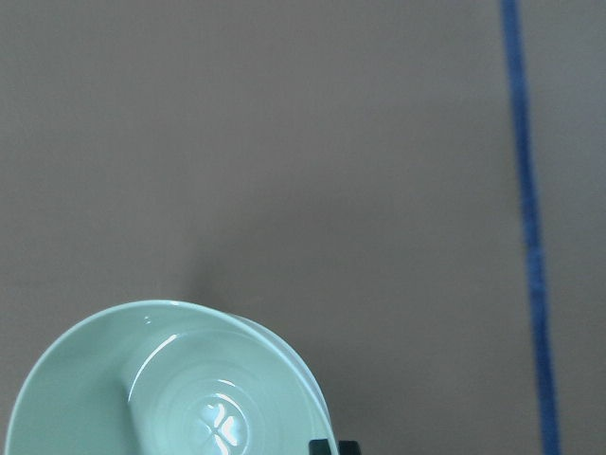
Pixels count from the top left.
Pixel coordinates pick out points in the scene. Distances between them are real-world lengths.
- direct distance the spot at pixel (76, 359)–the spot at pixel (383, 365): 5.6 inches
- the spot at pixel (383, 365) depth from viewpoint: 8.9 inches
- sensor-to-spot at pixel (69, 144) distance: 8.7 inches
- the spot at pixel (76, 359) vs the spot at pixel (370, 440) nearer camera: The spot at pixel (76, 359)
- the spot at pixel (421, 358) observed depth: 8.9 inches
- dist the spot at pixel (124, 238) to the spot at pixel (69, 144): 2.1 inches
